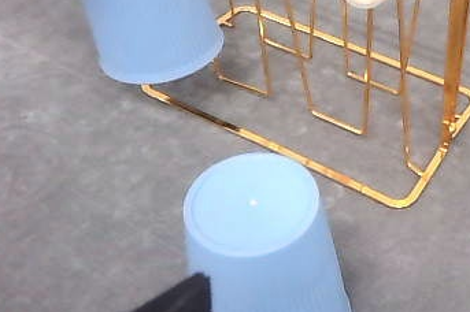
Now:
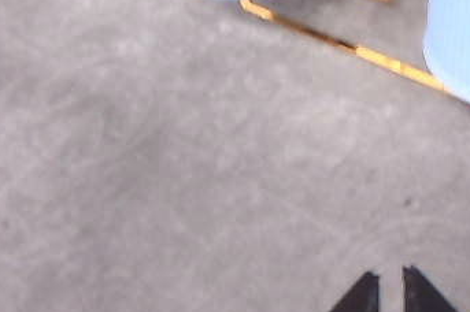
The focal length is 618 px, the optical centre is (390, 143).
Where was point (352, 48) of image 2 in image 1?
[236, 129]
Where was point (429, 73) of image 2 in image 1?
[296, 151]
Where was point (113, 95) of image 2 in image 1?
[20, 155]
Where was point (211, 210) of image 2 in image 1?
[107, 251]
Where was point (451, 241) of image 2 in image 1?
hidden
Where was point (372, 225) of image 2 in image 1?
hidden
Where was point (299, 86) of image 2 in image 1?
[189, 156]
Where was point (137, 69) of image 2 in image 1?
[44, 134]
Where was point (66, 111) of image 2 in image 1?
out of view
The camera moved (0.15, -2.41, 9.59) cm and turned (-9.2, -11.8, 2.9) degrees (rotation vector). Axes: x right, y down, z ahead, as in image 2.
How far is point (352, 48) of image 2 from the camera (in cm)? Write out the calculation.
In image 1: (236, 129)
Lens distortion: small
Without the rotation = (236, 129) rotated by (9.2, 11.8, -2.9) degrees = (362, 35)
Parallax in y = 35 - 48 = -13 px
Pixels from centre = 35 - 143 = -108 px
Depth = (focal length * move down - pixels from centre * move ahead) / parallax = (618 * (-2.41) - (-108) * 9.59) / (-13) = (-1489.38 - (-1035.72)) / (-13) = -453.66 / (-13) = 34.9 cm
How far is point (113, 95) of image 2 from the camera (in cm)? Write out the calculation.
In image 1: (20, 155)
Lens distortion: small
Without the rotation = (20, 155) rotated by (9.2, 11.8, -2.9) degrees = (173, 73)
Parallax in x = 173 - 113 = 60 px
Pixels from centre = 173 - 390 = -217 px
Depth = (focal length * move right - pixels from centre * move ahead) / parallax = (618 * 0.15 - (-217) * 9.59) / 60 = (92.7 - (-2081.03)) / 60 = 2173.73 / 60 = 36.2 cm
